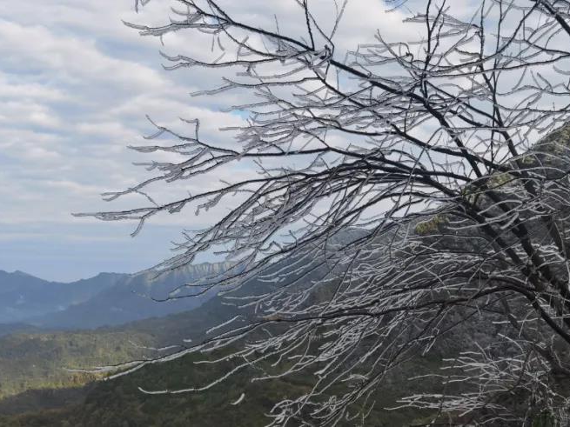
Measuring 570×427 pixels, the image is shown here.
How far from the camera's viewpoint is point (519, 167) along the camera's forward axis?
4.27m

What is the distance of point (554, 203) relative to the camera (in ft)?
12.6

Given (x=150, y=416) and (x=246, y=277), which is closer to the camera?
(x=246, y=277)

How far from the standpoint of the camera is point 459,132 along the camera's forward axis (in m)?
3.28

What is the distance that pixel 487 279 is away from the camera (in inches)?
141

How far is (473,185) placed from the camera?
151 inches

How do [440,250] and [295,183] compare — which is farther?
[440,250]

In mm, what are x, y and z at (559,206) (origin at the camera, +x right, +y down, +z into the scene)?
(1548, -39, 3643)

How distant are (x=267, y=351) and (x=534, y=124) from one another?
247 cm

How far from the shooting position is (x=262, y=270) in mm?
3713

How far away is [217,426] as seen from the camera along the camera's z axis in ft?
85.7

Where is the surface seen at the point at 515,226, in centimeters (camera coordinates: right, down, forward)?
(136, 8, 377)

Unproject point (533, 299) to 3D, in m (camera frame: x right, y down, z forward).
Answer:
(1.50, 0.53, 3.90)

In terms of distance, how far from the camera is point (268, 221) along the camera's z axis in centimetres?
355

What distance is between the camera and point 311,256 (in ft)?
12.8

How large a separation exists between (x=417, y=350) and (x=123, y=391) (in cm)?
3741

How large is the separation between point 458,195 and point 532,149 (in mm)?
799

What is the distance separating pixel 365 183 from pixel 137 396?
36.1 meters

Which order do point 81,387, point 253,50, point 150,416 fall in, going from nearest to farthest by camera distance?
point 253,50, point 150,416, point 81,387

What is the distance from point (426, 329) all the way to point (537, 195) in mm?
1065

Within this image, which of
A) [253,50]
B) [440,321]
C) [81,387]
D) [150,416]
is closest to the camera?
[253,50]

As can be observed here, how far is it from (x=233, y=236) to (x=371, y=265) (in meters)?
1.40

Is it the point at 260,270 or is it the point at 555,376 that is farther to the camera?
the point at 555,376
